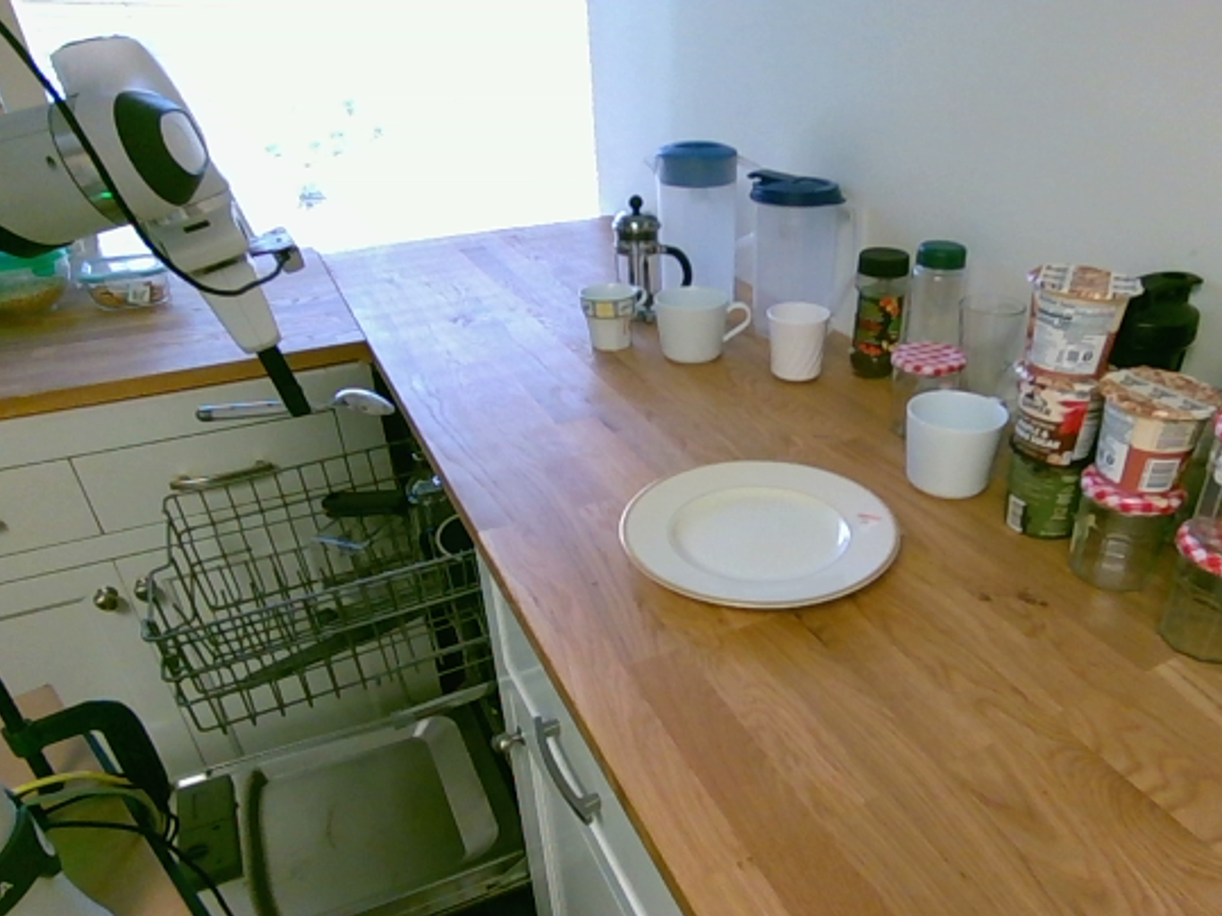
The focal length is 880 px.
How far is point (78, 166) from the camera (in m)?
0.67
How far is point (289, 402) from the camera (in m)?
0.93
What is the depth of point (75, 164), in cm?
67.1
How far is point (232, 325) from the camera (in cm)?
79.3
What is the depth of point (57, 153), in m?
0.67
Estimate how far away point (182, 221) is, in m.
0.79
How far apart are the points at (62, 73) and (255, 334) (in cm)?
24.0
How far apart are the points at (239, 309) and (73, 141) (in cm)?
16.7
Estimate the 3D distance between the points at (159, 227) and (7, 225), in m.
0.12
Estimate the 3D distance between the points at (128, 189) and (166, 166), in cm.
3.4
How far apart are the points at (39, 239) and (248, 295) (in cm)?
15.1
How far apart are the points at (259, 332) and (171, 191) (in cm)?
13.4
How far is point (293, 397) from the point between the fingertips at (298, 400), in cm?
1.4
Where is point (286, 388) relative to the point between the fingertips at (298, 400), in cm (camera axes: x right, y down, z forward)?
-0.1, -0.8, -2.3
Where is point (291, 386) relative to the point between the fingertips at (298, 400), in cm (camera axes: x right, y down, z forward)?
0.3, -1.1, -2.2
